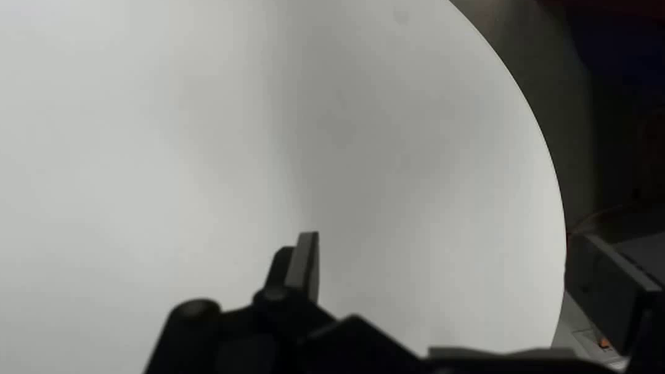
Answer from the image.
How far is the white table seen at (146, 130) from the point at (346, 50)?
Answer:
Looks like 8.6 inches.
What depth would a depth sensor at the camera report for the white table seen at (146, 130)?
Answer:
Somewhere near 18.5 inches.
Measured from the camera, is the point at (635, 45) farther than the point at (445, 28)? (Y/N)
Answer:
Y
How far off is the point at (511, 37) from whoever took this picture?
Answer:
It's about 45.2 inches away.
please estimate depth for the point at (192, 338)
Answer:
The depth is 3.9 inches.
